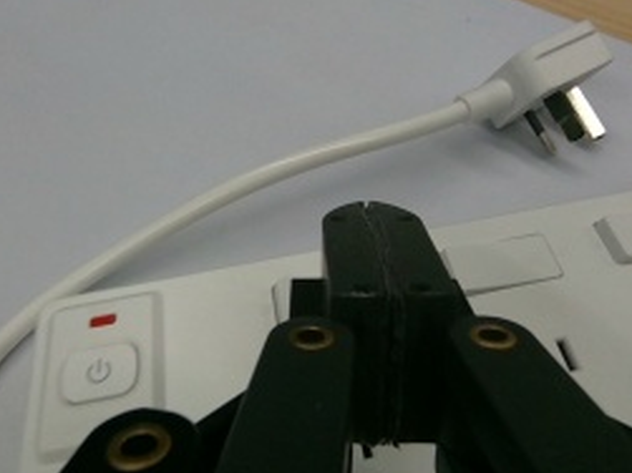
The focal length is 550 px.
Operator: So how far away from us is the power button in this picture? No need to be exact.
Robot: Roughly 0.13 m from the viewpoint.
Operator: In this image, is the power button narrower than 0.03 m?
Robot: yes
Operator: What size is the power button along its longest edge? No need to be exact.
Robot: 0.02 m or so.
